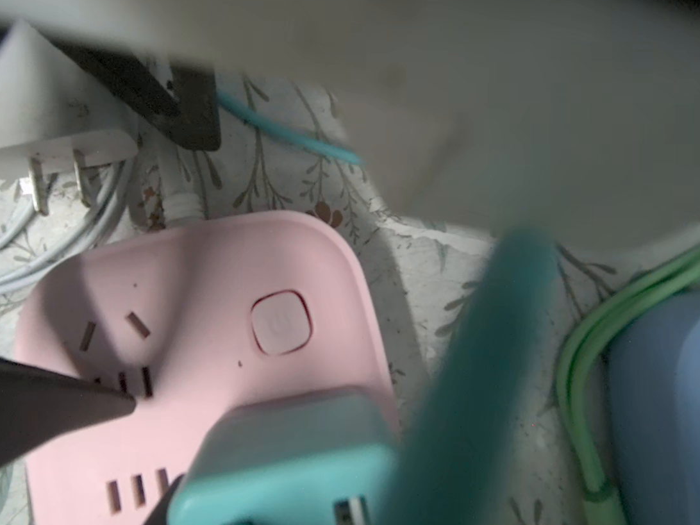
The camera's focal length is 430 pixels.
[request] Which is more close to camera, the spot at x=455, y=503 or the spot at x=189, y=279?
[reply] the spot at x=455, y=503
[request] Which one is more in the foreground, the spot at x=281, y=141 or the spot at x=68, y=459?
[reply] the spot at x=68, y=459
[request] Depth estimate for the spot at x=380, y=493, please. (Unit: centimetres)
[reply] approx. 7.2 centimeters
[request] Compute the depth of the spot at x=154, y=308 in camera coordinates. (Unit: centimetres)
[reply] approx. 11.0 centimeters
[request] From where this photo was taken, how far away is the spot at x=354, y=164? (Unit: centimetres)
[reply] approx. 15.2 centimeters
